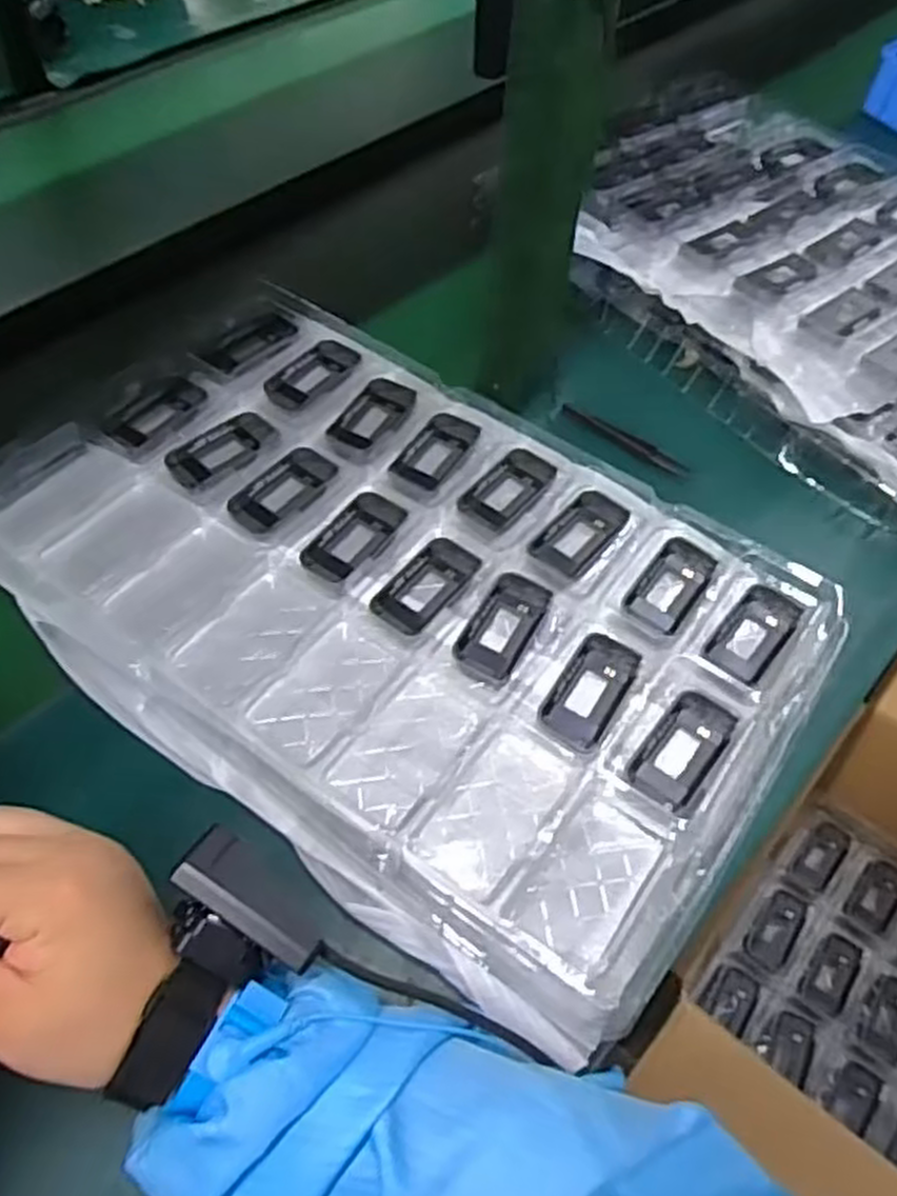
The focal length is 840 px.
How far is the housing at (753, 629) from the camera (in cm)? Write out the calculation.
Endpoints: (782, 594), (725, 671)
True size: about 5.8 cm
Size in the image = sqrt((782 - 725)^2 + (671 - 594)^2) = 96 px
Distance from the camera = focal length * true size / size in the image = 840 * 5.8 / 96 = 50.8 cm
